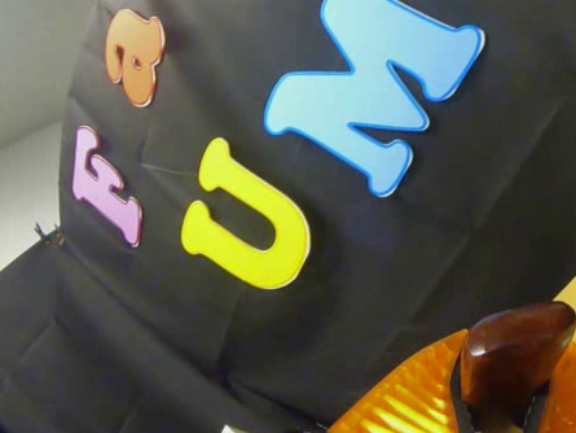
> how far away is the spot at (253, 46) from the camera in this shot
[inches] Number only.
29.4
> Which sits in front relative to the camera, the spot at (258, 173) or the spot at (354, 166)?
spot at (354, 166)
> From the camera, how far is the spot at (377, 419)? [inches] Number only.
3.8
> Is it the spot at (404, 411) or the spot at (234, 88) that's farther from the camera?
spot at (234, 88)
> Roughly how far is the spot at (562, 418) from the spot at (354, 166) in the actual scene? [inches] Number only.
26.3
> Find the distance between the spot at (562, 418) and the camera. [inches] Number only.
3.0
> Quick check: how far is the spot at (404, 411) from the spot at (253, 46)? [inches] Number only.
30.6
